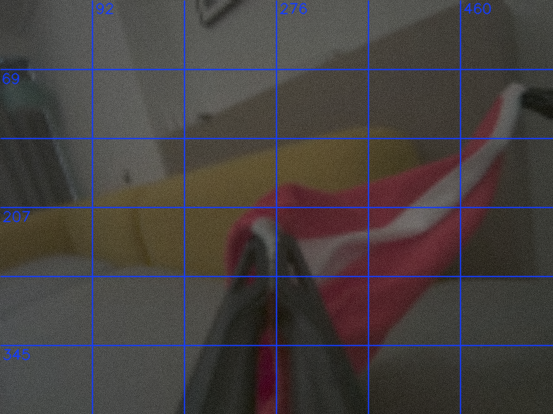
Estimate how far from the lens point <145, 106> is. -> ~169.1 cm.
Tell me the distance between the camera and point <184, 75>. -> ~184.5 cm.
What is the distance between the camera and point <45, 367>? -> ~61.4 cm.
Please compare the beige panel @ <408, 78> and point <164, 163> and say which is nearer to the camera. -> The beige panel @ <408, 78>.
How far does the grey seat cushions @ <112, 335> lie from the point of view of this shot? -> ~67.2 cm.
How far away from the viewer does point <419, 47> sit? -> ~78.6 cm.
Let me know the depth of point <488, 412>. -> ~29.2 cm.
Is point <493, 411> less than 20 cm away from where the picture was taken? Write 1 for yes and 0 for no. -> 0
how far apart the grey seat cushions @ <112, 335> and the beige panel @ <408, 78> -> ~92.4 cm.
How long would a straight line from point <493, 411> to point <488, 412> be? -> ~0.5 cm.
